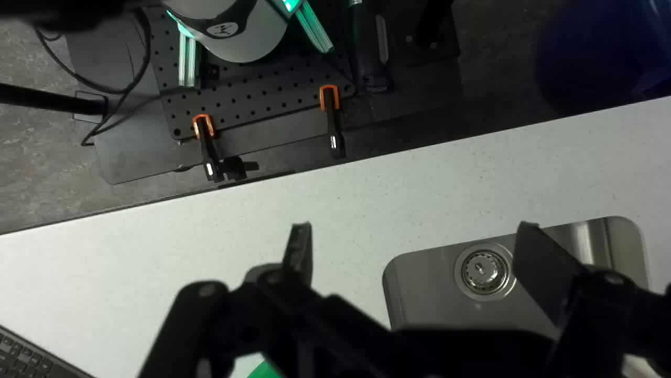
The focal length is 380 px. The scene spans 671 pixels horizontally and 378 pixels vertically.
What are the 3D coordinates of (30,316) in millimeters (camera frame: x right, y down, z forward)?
(-515, 212, 648)

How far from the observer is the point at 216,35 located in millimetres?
428

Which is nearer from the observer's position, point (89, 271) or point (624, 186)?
point (624, 186)

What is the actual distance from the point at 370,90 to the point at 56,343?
665 mm

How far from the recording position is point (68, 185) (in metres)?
1.497

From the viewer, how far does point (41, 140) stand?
1.486 meters

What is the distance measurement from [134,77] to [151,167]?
0.142m

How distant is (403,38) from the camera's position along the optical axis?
54.6 centimetres

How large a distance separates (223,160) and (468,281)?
0.417m

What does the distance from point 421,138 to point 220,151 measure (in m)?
0.935

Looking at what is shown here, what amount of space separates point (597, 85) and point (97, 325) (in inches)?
50.84

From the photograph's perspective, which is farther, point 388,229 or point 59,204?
point 59,204

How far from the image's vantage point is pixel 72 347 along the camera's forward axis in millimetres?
648

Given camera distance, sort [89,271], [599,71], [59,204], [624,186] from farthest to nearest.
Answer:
[59,204] > [599,71] > [89,271] > [624,186]

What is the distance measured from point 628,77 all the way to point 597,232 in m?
0.589

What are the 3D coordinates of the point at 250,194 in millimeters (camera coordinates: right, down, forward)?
(-133, 6, 595)

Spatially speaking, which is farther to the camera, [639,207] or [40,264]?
[40,264]

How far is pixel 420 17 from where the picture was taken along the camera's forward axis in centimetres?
54.0

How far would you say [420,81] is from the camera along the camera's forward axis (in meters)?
0.552

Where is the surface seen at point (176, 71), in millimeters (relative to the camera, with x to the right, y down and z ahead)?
(-240, -178, 577)

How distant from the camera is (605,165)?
549 mm

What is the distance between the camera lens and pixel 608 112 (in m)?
0.540

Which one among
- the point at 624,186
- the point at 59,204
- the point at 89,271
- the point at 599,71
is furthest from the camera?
the point at 59,204
